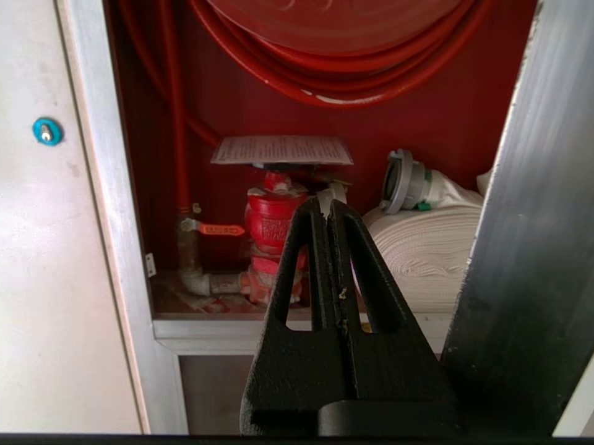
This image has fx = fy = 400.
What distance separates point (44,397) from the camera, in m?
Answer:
1.003
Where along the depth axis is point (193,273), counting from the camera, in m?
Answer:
0.692
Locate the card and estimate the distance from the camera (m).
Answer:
(283,150), 0.590 m
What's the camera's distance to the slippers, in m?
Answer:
no slippers visible
